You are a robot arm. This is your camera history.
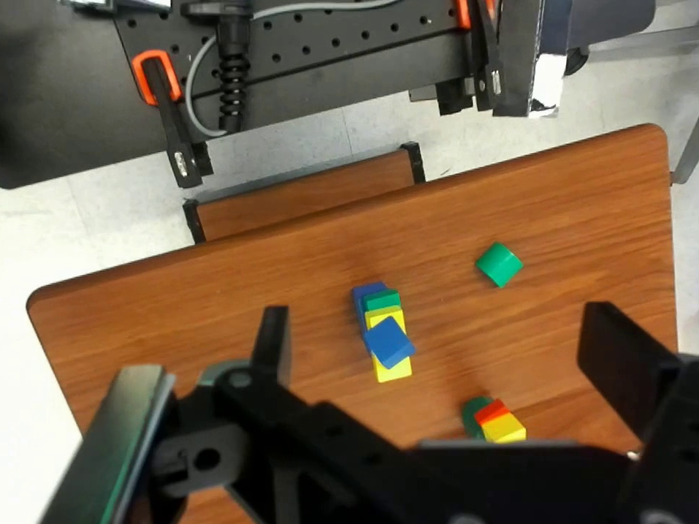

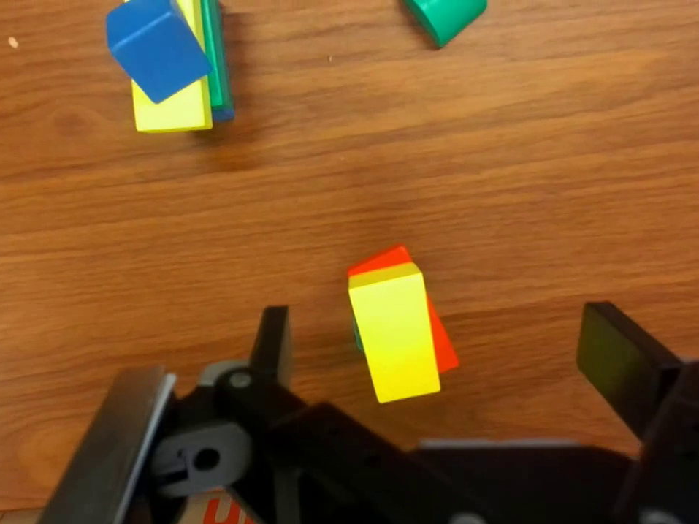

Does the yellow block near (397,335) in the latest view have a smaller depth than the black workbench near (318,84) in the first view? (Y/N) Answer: Y
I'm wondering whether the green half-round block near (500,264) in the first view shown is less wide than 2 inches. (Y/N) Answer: Y
